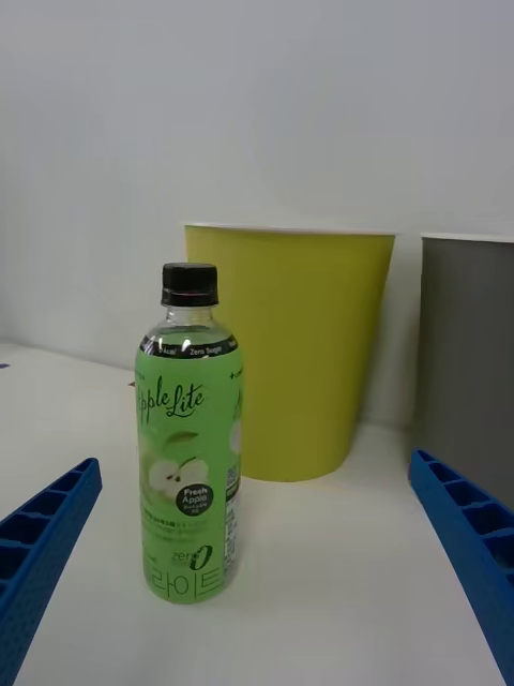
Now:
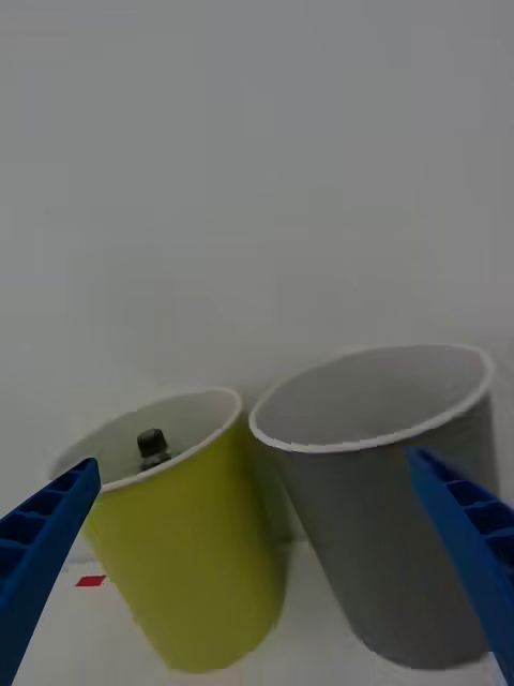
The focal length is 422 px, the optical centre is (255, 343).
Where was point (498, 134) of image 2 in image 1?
out of view
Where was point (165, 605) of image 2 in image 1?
[254, 387]
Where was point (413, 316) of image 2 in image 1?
out of view
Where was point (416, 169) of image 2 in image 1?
out of view
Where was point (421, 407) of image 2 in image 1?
out of view
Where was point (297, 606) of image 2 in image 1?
[360, 465]
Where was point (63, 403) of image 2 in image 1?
[191, 202]
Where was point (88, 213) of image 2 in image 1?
out of view
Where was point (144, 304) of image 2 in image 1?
[323, 115]
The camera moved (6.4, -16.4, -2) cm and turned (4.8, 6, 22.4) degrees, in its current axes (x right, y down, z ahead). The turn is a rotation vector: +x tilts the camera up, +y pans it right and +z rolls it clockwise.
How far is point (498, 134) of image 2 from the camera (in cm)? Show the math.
Match in image 1: out of view, so can't triangulate
Estimated depth ≈ 36.8 cm
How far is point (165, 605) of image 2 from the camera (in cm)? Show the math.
Match in image 1: (254, 387)
Lens distortion: small
Corrected for the turn = (254, 387) rotated by (-4.8, -6, -22.4) degrees = (235, 428)
Disparity in y = 428 - 605 = -177 px
Pixels from centre = 428 - 343 = 85 px
Depth = (focal length * move down - pixels from centre * move ahead) / disparity = (422 * (-16.4) - 85 * (-2)) / (-177) = (-6920.8 - (-170)) / (-177) = -6750.8 / (-177) = 38.1 cm
